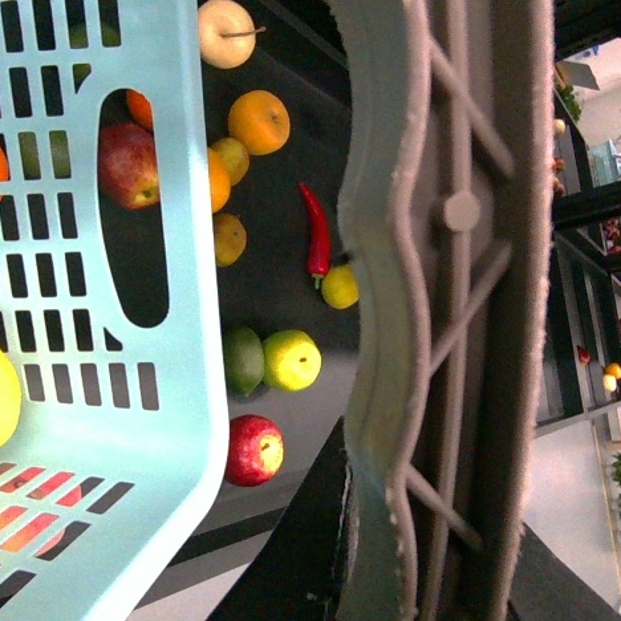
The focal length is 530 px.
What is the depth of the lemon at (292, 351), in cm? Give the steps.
Real size ≈ 7.3 cm
Opposite edges: (291, 329), (294, 390)
Size in the image = √((294 - 291)² + (390 - 329)²) = 61 px
Distance from the camera = focal length · real size / size in the image = 530 · 7.3 / 61 = 63.4 cm
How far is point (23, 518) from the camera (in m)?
0.21
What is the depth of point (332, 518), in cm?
7.2
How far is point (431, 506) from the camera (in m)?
0.07
